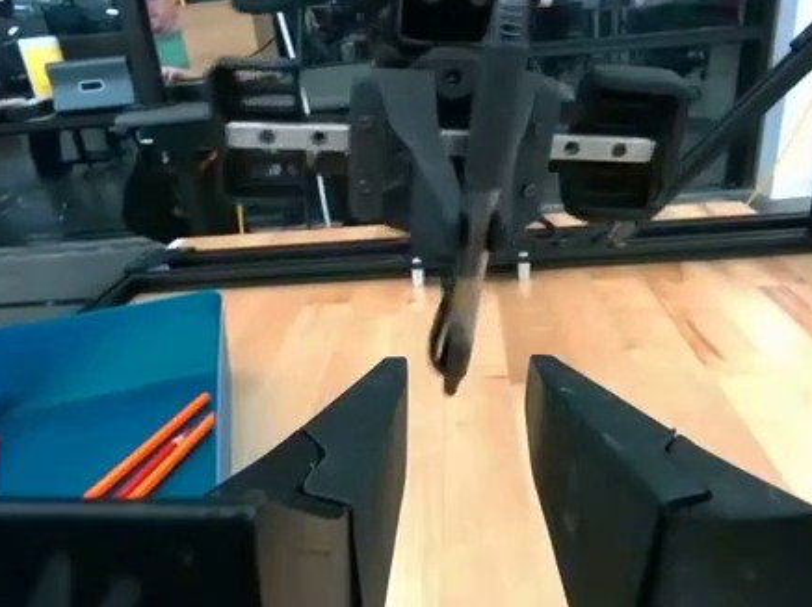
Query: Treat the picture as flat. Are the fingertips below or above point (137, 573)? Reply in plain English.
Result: In the picture, the fingertips are above point (137, 573).
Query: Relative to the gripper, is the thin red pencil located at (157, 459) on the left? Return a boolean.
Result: true
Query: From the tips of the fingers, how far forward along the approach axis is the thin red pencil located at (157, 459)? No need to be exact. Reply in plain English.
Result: 217 millimeters from the fingertips.
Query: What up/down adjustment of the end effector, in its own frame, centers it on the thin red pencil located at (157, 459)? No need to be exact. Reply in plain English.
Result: It's 179 millimeters down.
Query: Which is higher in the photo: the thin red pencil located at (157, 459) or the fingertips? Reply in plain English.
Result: In the photo, the fingertips appear higher than the thin red pencil located at (157, 459).
